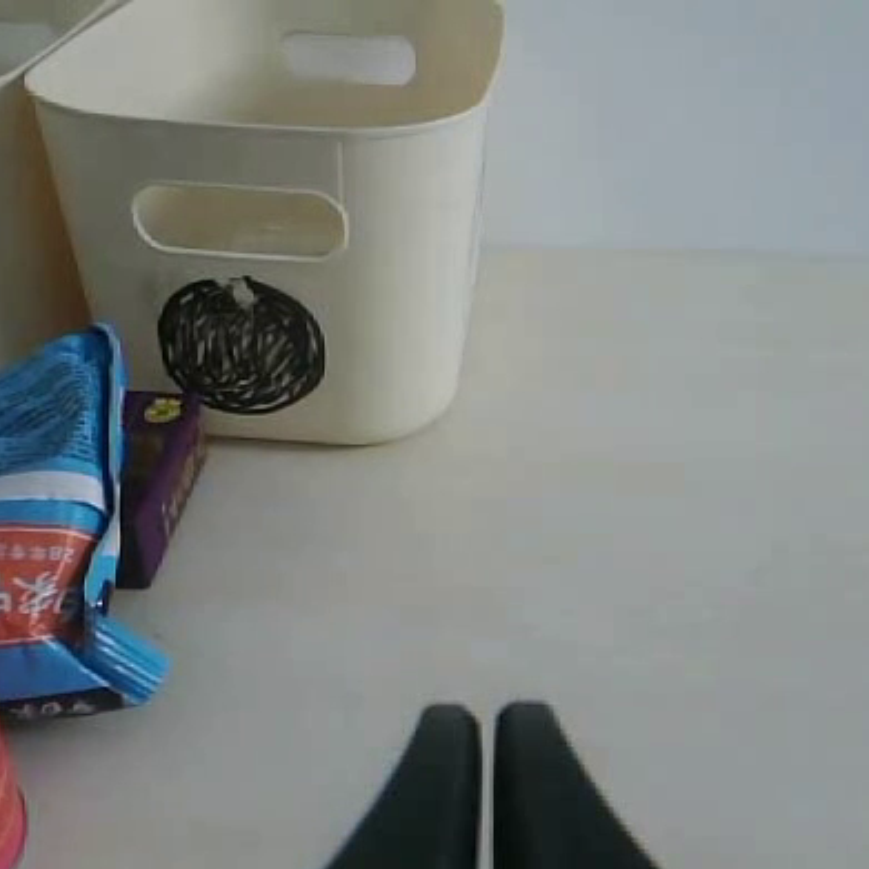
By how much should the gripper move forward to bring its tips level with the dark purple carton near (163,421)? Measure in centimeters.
31.3cm.
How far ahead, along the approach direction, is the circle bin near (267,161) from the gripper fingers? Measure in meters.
0.304m.
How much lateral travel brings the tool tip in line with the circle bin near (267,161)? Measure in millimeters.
Left: 79mm.
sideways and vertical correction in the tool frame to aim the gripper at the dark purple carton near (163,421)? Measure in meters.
Left: 0.129m, then down: 0.054m.
